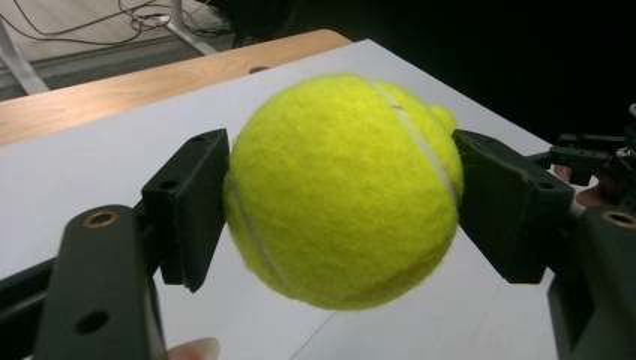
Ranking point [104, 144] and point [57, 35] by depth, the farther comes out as point [57, 35].
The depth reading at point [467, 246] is 12.9 inches.
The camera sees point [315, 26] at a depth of 62.7 inches.
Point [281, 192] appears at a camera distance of 3.1 inches.
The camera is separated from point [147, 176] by 11.8 inches.
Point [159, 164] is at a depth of 12.3 inches.
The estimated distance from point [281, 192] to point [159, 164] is 10.9 inches.
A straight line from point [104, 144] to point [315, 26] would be 58.2 inches long.
